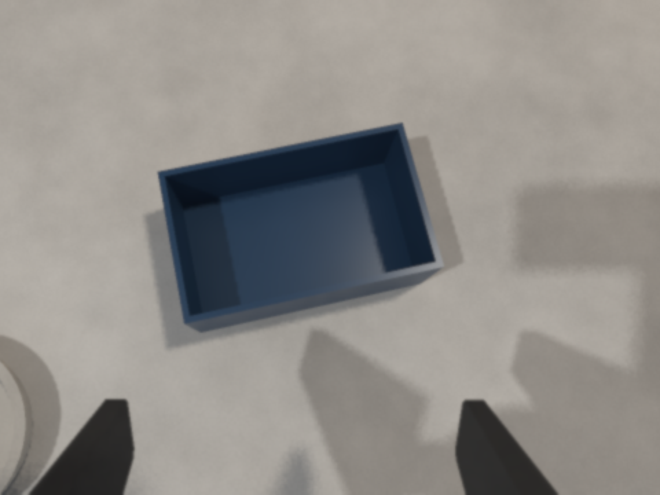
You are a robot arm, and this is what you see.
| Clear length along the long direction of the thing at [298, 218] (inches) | 3.7 |
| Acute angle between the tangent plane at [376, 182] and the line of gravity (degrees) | 90 |
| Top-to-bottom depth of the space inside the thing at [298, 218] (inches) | 1.4 |
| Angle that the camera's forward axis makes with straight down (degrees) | 14 |
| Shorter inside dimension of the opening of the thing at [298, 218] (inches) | 2.2 |
